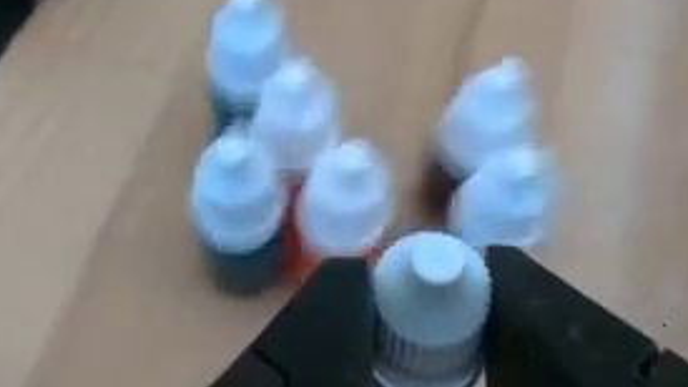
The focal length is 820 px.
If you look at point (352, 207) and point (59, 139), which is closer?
point (352, 207)

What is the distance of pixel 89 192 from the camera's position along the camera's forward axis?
0.189m

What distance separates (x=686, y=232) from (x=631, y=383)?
137mm

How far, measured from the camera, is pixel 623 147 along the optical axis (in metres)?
0.204

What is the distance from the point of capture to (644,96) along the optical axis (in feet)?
0.696

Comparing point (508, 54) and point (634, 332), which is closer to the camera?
point (634, 332)

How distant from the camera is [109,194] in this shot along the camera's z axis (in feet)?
0.621

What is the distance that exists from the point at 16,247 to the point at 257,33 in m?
0.074

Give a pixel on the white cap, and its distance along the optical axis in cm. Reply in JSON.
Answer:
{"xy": [430, 282], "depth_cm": 9.1}

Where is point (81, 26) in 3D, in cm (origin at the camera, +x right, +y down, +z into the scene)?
(-6.9, -4.4, 21.1)

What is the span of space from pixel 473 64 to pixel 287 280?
0.256 feet

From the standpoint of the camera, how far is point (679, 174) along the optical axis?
201mm

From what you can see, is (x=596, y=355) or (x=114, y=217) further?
(x=114, y=217)

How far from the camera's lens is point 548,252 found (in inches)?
7.45

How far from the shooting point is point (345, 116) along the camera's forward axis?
8.00 inches

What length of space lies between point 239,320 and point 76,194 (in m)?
0.049

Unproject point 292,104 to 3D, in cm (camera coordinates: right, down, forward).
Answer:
(-1.0, -1.7, 15.1)

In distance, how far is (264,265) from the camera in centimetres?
16.8
